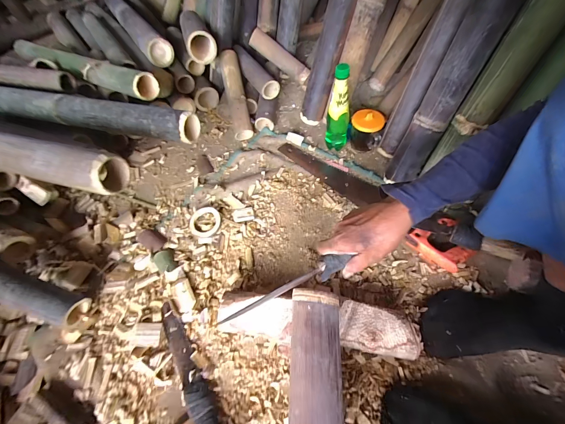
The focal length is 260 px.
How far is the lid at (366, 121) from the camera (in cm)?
65.3
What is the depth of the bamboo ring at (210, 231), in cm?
60.1
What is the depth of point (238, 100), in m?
0.736
